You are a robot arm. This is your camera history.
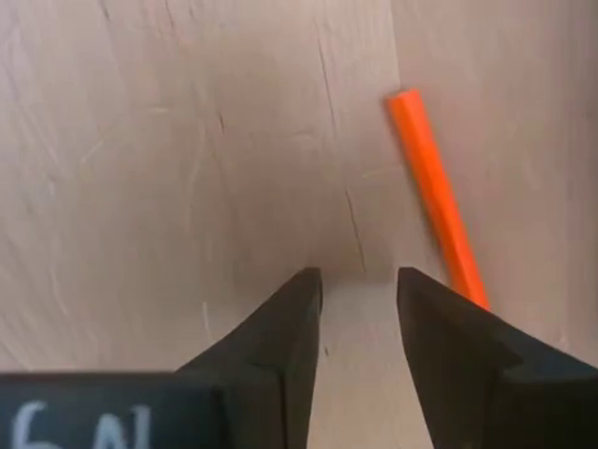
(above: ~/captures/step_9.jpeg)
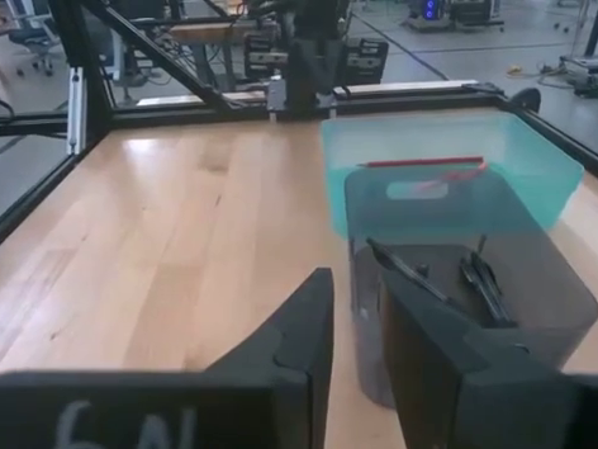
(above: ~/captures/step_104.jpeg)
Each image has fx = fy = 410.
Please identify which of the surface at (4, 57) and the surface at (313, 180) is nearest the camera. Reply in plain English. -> Of the surface at (313, 180) and the surface at (4, 57), the one nearer the lens is the surface at (313, 180).
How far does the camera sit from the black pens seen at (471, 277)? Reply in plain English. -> The black pens seen at (471, 277) have a depth from the camera of 13.9 in.
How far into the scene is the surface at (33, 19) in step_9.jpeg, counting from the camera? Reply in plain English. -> The surface at (33, 19) in step_9.jpeg has a depth from the camera of 3.2 in.
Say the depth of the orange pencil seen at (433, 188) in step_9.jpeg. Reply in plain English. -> The camera sees the orange pencil seen at (433, 188) in step_9.jpeg at a depth of 3.9 in.
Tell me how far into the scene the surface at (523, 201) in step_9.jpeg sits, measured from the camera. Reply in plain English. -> Seen from the camera, the surface at (523, 201) in step_9.jpeg lies at a depth of 4.4 in.
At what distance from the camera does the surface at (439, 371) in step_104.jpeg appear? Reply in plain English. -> Measured from the camera, the surface at (439, 371) in step_104.jpeg is 2.4 in away.
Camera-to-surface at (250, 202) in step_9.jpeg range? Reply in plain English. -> The distance from the camera to the surface at (250, 202) in step_9.jpeg is 3.9 in.
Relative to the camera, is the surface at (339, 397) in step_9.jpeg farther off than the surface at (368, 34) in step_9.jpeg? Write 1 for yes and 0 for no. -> 1
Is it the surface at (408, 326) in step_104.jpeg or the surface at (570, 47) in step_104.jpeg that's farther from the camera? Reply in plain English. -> Of the surface at (408, 326) in step_104.jpeg and the surface at (570, 47) in step_104.jpeg, the one farther from the camera is the surface at (570, 47) in step_104.jpeg.
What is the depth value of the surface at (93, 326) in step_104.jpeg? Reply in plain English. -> Looking through the camera, the surface at (93, 326) in step_104.jpeg is about 13.7 in away.
